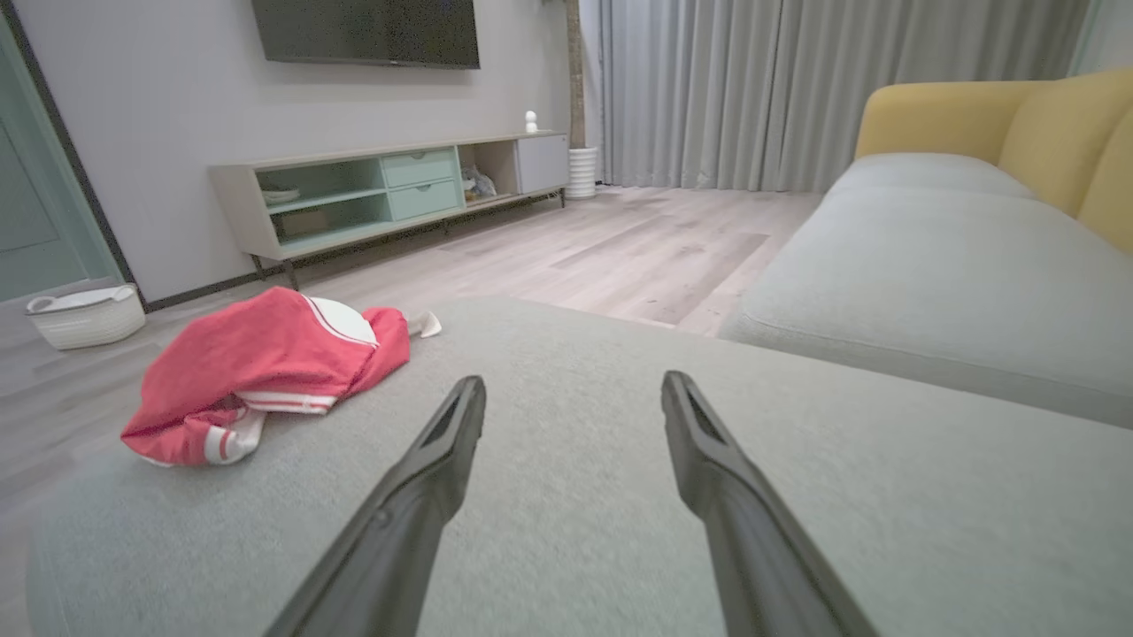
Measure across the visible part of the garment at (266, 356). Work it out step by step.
Physical size ≈ 9.7 cm
Edge pixels: (237, 303), (298, 413)
Size in the image = √((298 − 237)² + (413 − 303)²) = 126 px
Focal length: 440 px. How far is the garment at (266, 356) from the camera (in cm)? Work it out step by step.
Distance = focal length × physical size ÷ size in the image = 440 × 9.7 ÷ 126 = 33.9 cm
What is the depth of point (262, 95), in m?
1.811
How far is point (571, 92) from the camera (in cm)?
314.4
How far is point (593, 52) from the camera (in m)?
3.608
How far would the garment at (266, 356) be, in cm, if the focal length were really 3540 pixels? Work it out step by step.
Distance = focal length × physical size ÷ size in the image = 3540 × 9.7 ÷ 126 = 272.5 cm
